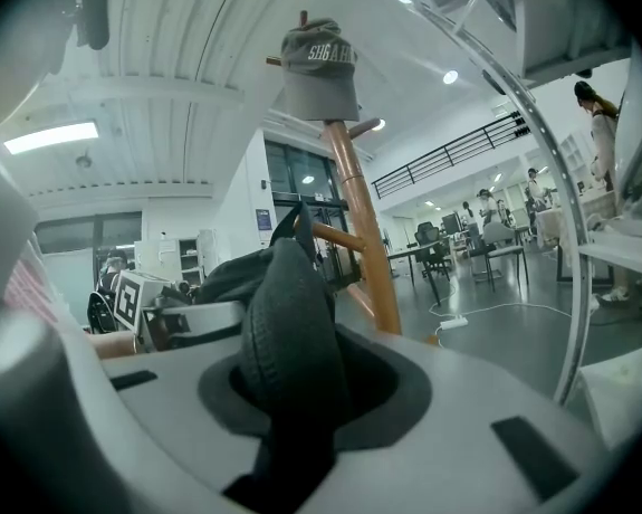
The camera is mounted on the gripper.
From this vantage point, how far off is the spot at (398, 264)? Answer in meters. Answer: Around 5.342 meters.
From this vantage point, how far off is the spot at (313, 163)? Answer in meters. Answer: Around 4.905 meters.
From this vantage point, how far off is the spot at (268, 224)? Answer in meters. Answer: Around 3.199 meters.
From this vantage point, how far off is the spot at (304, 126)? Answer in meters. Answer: Around 4.007 meters.
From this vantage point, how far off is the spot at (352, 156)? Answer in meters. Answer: Around 0.206 meters.
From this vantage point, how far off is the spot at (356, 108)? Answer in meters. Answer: Around 0.211 meters.
